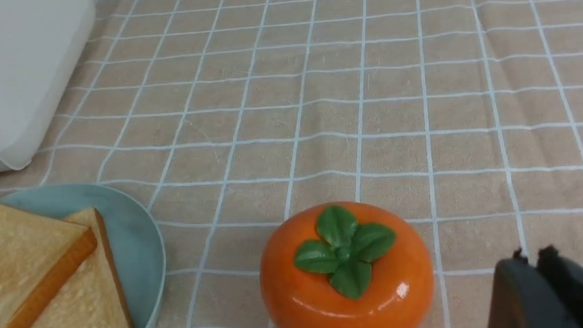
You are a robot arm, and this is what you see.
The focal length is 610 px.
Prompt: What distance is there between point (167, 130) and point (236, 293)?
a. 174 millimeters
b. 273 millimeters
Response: a

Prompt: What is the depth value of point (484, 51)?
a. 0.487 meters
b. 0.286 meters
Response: a

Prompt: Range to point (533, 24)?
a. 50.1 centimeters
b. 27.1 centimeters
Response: a

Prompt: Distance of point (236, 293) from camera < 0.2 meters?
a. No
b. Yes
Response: a

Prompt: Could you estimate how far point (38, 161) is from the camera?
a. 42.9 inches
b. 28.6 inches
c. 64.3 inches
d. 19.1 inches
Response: d

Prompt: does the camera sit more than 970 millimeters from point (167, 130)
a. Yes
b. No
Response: b

